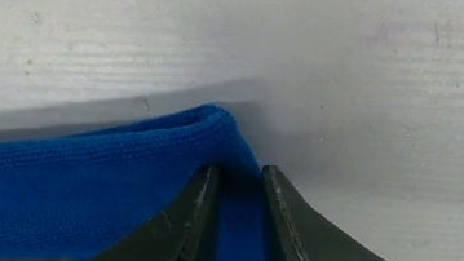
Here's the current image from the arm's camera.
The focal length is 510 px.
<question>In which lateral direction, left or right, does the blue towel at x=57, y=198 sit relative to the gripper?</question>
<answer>Left</answer>
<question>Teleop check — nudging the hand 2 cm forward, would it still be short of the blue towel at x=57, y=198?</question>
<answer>No</answer>
